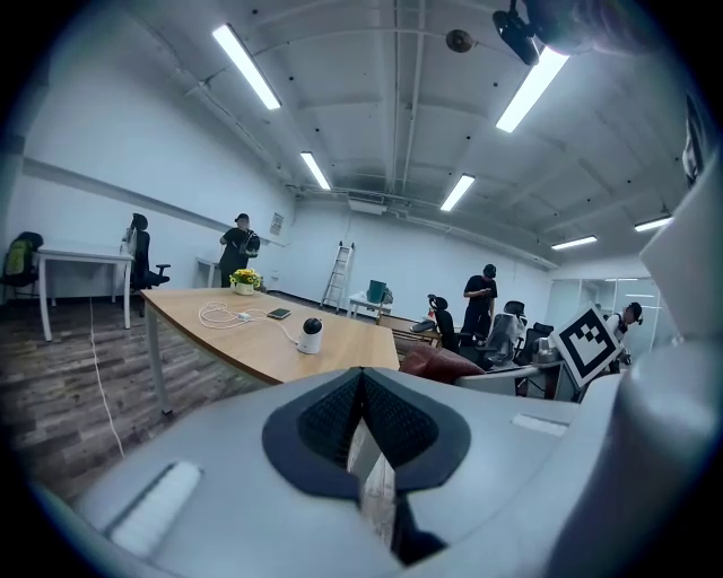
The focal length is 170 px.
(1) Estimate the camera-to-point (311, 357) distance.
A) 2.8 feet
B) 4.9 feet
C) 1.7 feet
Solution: C
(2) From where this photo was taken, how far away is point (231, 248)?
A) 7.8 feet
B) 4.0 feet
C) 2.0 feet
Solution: A
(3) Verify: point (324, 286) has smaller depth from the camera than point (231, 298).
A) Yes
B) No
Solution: B
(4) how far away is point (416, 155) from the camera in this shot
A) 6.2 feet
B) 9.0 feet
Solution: B
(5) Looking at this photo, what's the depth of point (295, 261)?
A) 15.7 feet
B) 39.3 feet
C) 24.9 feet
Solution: A
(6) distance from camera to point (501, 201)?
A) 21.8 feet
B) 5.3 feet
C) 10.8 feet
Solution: C
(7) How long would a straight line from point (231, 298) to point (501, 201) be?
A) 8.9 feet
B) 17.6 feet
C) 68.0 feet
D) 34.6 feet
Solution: B
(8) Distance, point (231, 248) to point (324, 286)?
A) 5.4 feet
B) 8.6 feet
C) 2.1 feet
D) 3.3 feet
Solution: B
